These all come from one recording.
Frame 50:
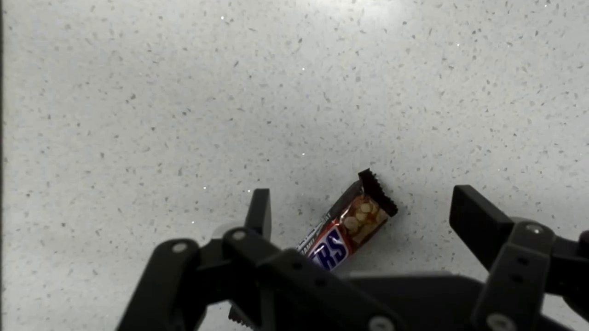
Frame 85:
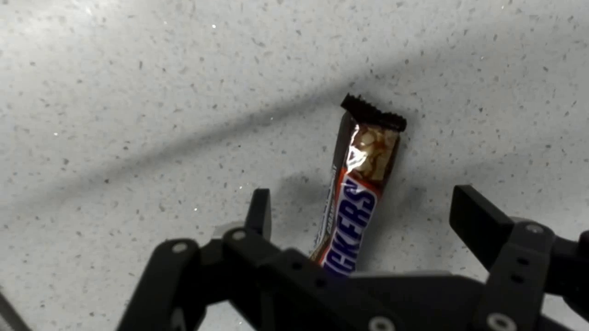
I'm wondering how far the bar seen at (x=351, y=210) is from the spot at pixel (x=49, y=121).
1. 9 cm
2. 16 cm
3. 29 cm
2.
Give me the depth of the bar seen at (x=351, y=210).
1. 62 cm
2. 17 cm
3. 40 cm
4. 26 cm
2.
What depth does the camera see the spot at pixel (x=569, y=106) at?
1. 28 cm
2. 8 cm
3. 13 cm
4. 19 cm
4.
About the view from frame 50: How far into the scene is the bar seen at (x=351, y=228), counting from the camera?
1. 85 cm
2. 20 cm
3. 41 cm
2.
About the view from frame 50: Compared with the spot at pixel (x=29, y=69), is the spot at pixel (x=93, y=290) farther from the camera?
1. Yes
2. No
1.
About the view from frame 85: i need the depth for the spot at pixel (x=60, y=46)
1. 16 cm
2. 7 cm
1.
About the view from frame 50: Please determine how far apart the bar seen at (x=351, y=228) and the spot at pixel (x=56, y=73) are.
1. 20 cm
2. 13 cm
1.
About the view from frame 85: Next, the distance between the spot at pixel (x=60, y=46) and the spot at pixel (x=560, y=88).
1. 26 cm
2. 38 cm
1.
